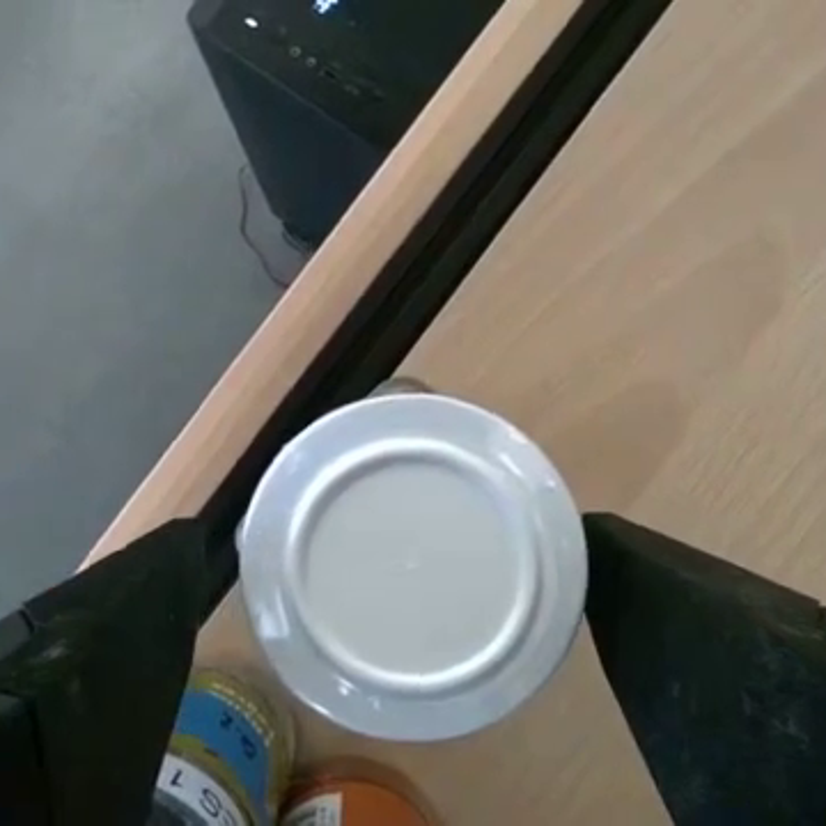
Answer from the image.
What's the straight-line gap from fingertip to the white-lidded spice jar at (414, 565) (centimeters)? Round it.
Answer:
roughly 2 centimeters
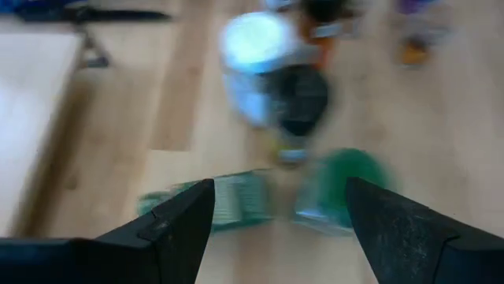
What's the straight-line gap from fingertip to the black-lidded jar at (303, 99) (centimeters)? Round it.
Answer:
roughly 7 centimeters
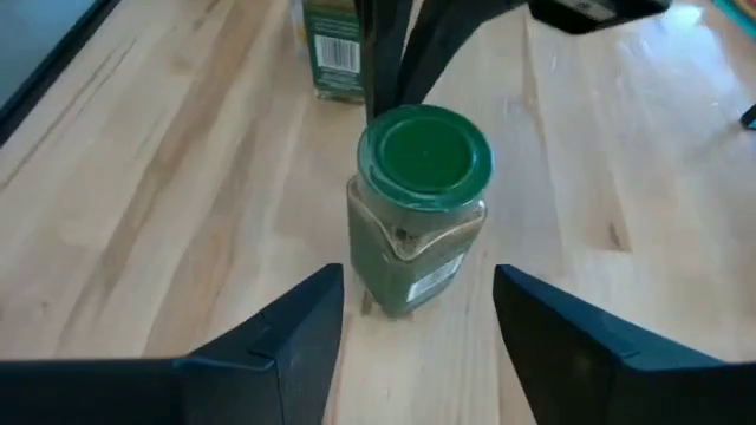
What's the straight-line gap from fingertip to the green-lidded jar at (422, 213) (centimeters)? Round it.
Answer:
roughly 2 centimeters
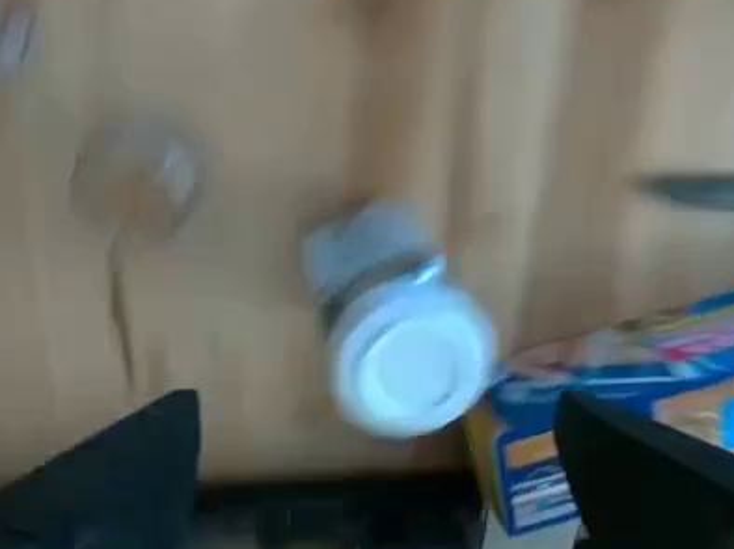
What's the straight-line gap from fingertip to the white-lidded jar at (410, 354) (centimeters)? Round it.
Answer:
roughly 6 centimeters
